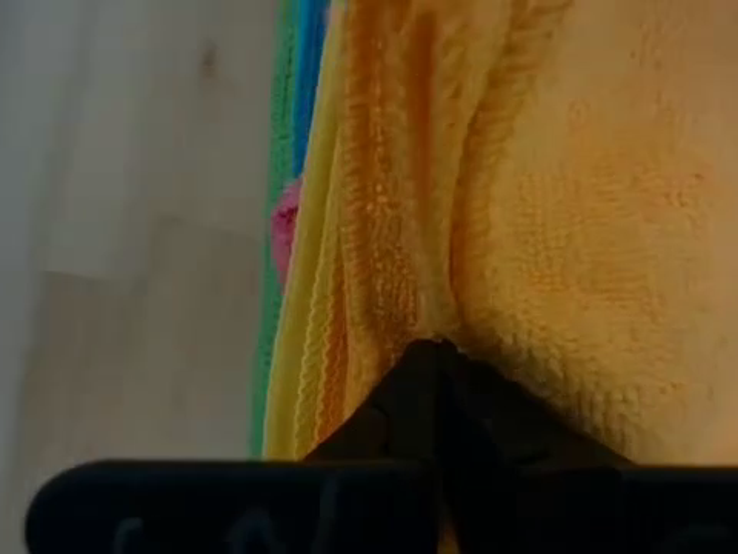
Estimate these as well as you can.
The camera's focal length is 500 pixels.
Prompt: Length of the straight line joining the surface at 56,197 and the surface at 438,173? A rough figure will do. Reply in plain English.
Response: About 3 inches apart.

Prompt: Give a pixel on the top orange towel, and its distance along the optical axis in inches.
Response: 624,231, 4 inches

